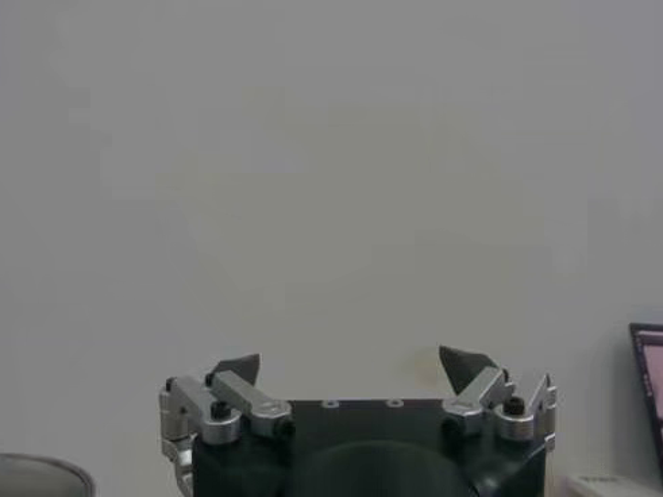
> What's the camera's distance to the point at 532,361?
29.5 inches
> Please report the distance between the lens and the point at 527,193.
30.4 inches
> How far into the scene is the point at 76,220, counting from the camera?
27.6 inches
